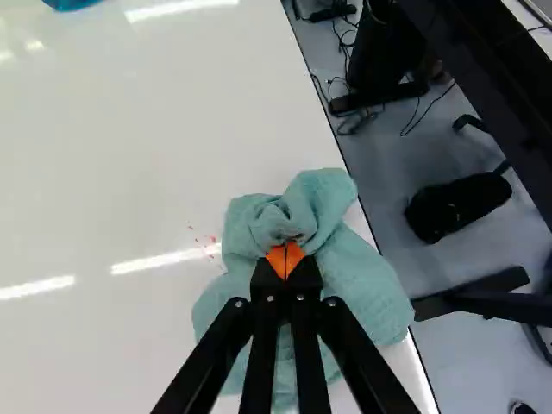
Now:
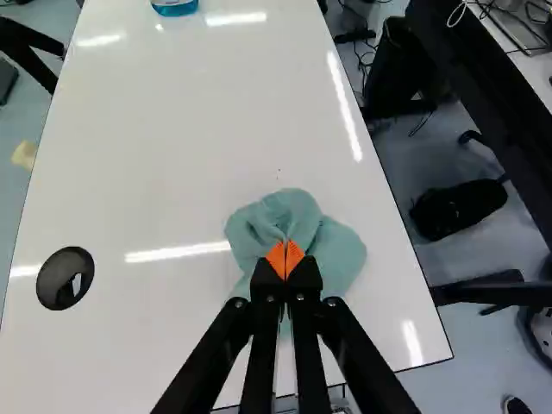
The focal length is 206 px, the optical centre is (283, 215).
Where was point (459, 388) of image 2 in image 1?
[463, 399]
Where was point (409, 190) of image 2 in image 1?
[402, 187]
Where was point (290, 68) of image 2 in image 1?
[228, 69]
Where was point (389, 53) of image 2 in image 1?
[372, 31]
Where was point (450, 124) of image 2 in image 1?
[444, 109]
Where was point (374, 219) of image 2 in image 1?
hidden
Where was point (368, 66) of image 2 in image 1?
[350, 47]
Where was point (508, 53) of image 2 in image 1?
[530, 31]
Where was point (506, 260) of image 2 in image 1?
[508, 256]
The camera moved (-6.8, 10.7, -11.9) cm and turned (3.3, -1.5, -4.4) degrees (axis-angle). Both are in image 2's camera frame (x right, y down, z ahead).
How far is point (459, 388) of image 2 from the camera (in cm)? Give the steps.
Match in image 1: (463, 399)
Lens distortion: too large to triangulate
Estimated depth ≈ 86.8 cm
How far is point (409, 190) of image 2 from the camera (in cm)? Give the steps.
Match in image 1: (402, 187)
Lens distortion: small
Without the rotation = (402, 187) rotated by (-3.3, 1.5, 4.4) degrees = (410, 208)
Parallax in y = 208 - 190 = 18 px
Pixels from centre = 208 - 215 = -7 px
Depth = (focal length × move down - pixels from centre × move ahead) / parallax = (206 × 10.7 - (-7) × (-11.9)) / 18 = (2204.2 - 83.3) / 18 = 2120.9 / 18 = 117.8 cm
